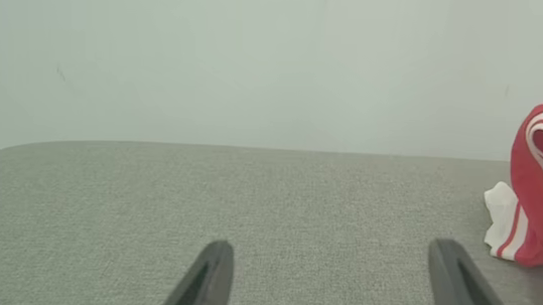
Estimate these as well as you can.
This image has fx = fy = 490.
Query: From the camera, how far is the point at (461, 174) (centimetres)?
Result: ~42.3 cm.
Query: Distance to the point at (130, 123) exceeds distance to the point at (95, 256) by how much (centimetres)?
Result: ~34.9 cm.
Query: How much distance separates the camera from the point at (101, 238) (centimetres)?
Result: ~32.4 cm.
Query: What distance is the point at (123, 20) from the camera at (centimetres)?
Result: ~61.7 cm.
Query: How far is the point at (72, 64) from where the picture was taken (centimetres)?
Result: ~63.7 cm.
